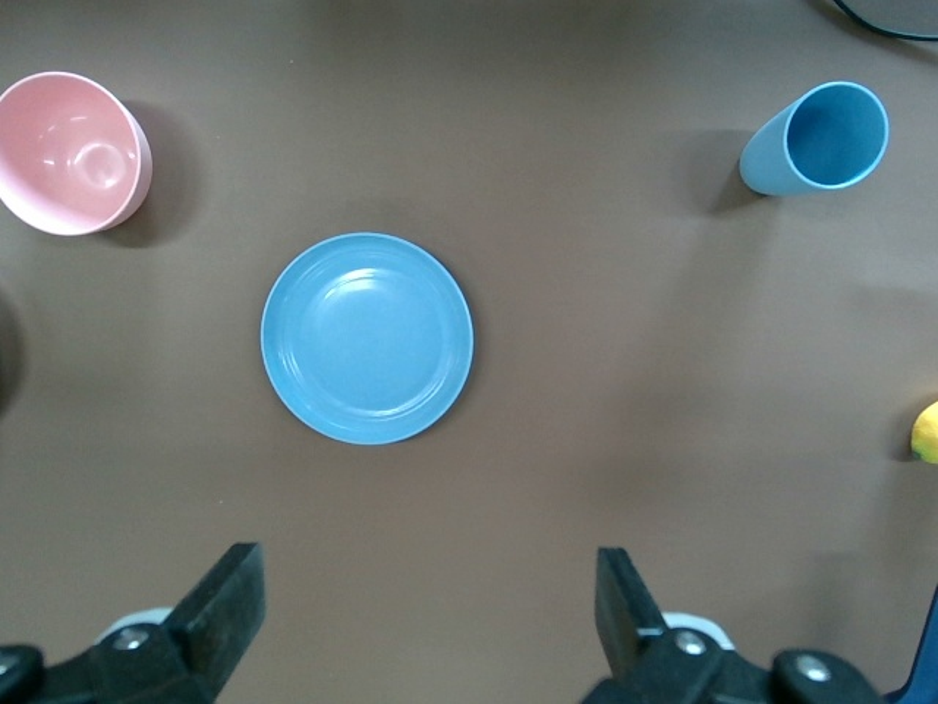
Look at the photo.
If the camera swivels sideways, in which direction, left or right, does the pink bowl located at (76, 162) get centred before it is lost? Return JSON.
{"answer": "left"}
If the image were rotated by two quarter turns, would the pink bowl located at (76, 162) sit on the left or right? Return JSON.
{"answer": "right"}
